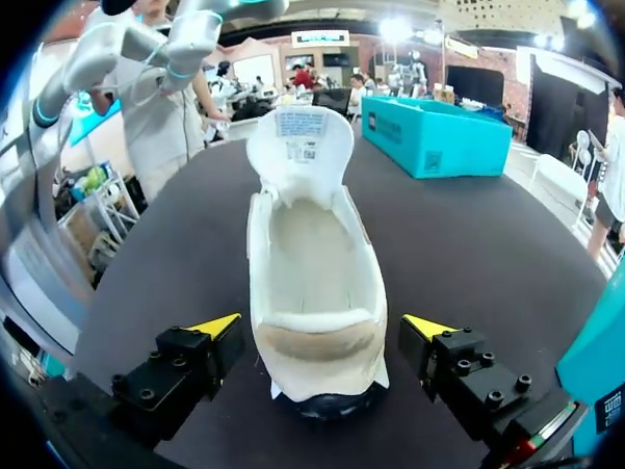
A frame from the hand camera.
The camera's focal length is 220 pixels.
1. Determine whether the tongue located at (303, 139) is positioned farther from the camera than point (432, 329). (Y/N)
Y
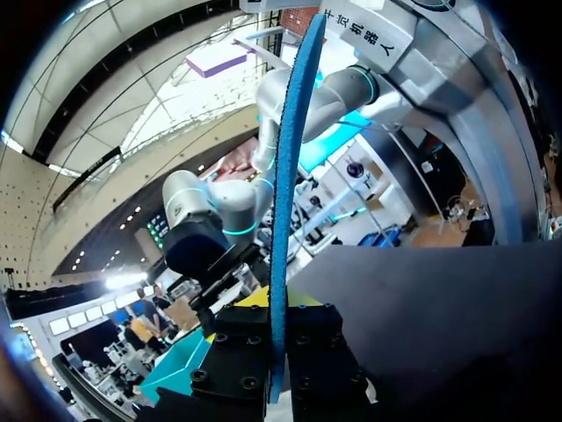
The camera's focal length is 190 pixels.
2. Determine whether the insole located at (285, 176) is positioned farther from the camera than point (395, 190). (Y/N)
N
